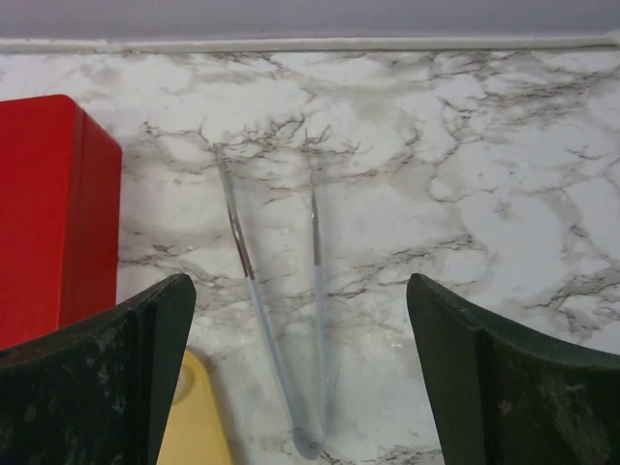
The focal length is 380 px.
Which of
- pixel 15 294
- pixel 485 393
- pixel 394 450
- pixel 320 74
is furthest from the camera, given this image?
pixel 320 74

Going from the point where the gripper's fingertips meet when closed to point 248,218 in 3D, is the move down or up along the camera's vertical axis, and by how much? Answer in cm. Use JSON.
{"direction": "up", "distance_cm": 3.4}

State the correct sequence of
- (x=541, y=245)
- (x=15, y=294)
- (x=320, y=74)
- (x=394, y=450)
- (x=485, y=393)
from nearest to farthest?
(x=485, y=393) → (x=15, y=294) → (x=394, y=450) → (x=541, y=245) → (x=320, y=74)

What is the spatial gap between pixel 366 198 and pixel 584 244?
0.179m

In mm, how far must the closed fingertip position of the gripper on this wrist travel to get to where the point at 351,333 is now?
156

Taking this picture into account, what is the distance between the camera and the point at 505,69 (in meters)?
0.354

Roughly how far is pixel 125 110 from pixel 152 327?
0.311 metres

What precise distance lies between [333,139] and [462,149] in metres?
0.113

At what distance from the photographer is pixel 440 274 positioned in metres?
0.301

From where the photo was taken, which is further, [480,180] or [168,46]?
[168,46]

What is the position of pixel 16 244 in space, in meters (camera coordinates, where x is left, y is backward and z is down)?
(0.195, -0.247, 0.006)

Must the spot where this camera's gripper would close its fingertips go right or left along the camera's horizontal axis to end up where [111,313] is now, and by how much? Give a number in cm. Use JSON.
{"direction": "left", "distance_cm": 5.0}

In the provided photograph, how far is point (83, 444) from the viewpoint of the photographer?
8.0 cm

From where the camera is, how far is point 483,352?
8.1cm

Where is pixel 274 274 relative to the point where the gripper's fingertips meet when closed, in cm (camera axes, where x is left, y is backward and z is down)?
(2.5, -15.7, 1.2)

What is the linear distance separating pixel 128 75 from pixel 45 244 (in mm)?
203

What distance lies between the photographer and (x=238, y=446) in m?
0.271

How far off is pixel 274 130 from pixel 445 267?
0.623 ft

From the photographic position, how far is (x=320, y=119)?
0.346 meters

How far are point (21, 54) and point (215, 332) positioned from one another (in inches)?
13.76

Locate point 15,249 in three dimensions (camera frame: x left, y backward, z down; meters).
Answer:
(0.196, -0.246, 0.009)

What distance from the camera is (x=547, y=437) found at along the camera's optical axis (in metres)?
0.062

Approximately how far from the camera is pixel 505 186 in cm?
32.0

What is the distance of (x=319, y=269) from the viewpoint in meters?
0.305

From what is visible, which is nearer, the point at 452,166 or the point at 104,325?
the point at 104,325

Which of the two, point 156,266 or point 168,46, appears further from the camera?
point 168,46

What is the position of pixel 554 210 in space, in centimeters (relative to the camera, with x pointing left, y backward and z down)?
(-20.1, -31.2, -2.0)
